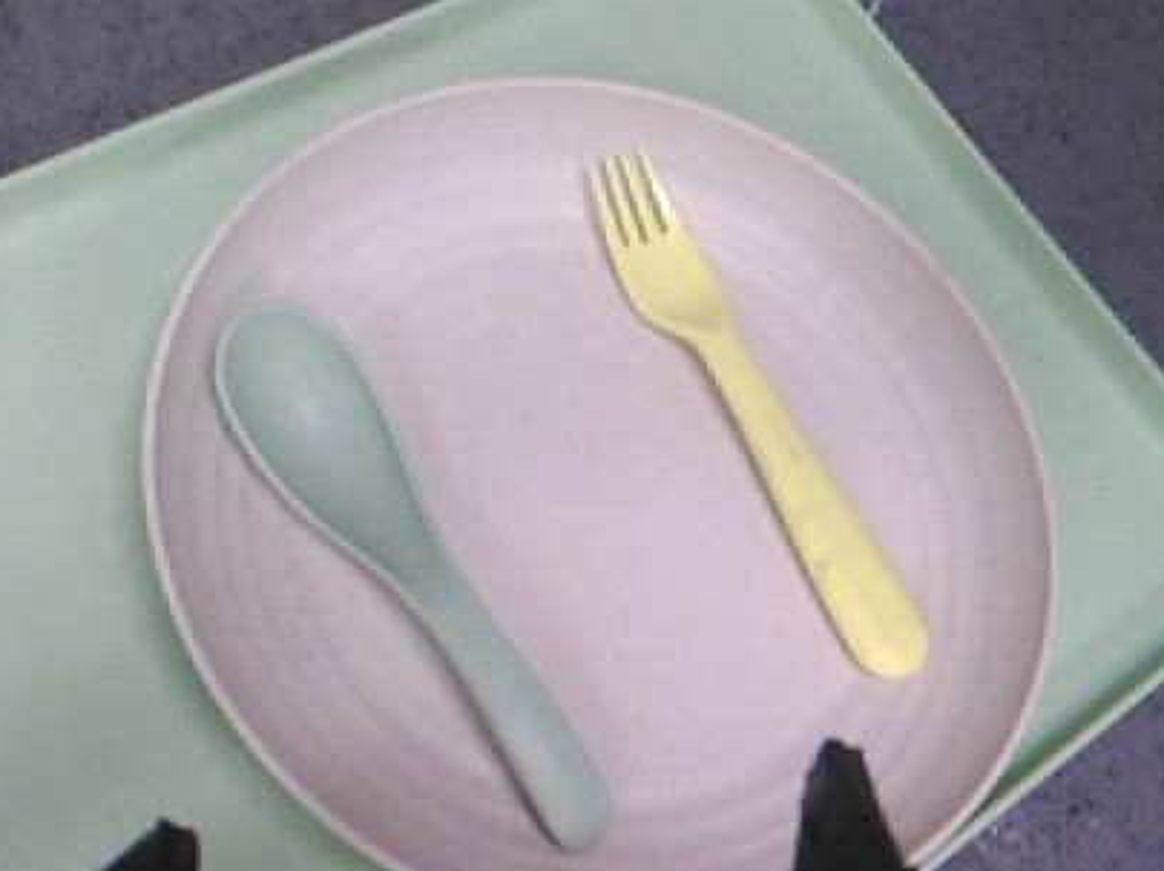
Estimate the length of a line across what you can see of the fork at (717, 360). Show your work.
Physical size ~ 16.7 cm
Edges: (598, 161), (905, 674)
Size in the image = sqrt((905 - 598)**2 + (674 - 161)**2) = 598 px
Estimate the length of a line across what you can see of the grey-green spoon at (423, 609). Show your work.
Physical size ~ 14.9 cm
Edges: (247, 315), (568, 850)
Size in the image = sqrt((568 - 247)**2 + (850 - 315)**2) = 624 px
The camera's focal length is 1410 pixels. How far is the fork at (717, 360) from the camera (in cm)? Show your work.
Distance from the camera = focal length * physical size / size in the image = 1410 * 16.7 / 598 = 39.4 cm
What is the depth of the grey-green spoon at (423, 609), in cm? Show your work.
Distance from the camera = focal length * physical size / size in the image = 1410 * 14.9 / 624 = 33.7 cm
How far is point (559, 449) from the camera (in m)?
0.367
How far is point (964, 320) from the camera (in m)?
0.378
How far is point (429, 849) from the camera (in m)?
0.310
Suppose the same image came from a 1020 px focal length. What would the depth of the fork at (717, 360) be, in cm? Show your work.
Distance from the camera = focal length * physical size / size in the image = 1020 * 16.7 / 598 = 28.5 cm
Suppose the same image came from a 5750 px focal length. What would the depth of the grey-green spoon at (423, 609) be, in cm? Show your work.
Distance from the camera = focal length * physical size / size in the image = 5750 * 14.9 / 624 = 137.3 cm
